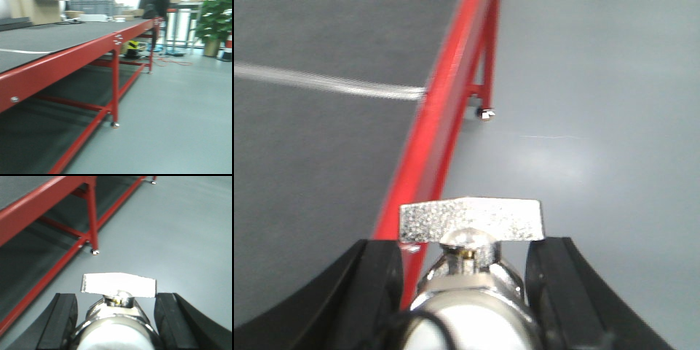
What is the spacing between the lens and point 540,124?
1.567 meters

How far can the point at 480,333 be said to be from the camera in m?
0.084

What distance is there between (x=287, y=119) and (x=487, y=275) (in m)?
0.566

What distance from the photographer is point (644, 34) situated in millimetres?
1709

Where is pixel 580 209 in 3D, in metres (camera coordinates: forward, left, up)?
(1.385, -0.467, -0.192)

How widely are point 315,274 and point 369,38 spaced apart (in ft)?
1.470

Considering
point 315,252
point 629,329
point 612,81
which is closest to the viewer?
point 629,329

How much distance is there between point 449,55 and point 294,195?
0.350m

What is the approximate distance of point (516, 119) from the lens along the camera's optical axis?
5.224 feet

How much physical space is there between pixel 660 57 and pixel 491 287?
1.865m

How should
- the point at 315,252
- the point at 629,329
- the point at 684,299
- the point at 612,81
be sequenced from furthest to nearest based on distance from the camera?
1. the point at 612,81
2. the point at 684,299
3. the point at 315,252
4. the point at 629,329

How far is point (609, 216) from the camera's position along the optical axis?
136.0 centimetres

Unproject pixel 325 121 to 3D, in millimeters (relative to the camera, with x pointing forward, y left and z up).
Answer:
(580, 213, 60)

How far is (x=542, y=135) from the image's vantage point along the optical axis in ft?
5.060

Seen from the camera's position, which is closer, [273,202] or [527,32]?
[273,202]

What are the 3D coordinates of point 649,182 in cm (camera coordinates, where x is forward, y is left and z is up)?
(140.2, -74.1, -9.2)

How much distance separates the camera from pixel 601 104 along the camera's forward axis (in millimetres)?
1572

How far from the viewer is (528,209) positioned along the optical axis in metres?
0.127

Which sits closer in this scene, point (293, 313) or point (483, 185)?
point (293, 313)

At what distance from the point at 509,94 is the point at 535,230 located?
5.174 feet

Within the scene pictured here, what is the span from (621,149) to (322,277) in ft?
5.072

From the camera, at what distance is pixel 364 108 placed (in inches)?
23.22

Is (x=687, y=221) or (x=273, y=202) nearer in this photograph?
(x=273, y=202)
